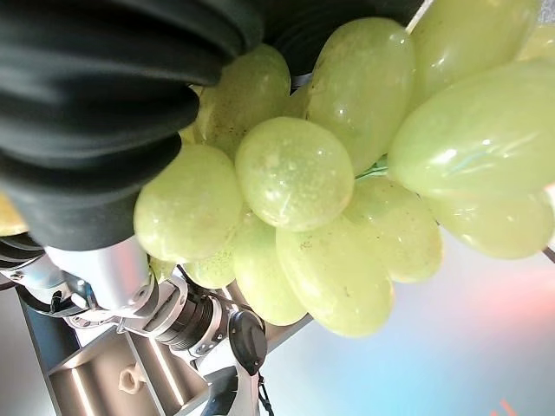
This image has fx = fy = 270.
Depth-wise, the surface at (295, 319) or the surface at (146, 225): which comes first?
The surface at (146, 225)
Depth-wise, the surface at (24, 94) or the surface at (85, 237): which comes first?
The surface at (24, 94)
What is the true 3D distance from the surface at (388, 99) to the surface at (193, 203)?
Approximately 5.5 cm
what is distance between the surface at (85, 237) and the surface at (146, 225)
Approximately 2.3 cm
Compute the depth of the surface at (366, 293) in camera coordinates.
Approximately 7.1 cm
Camera-to-surface at (388, 99) range?
Approximately 7.0 cm
How far off is the surface at (193, 203) from whoever took this picture?
Approximately 6.6 cm
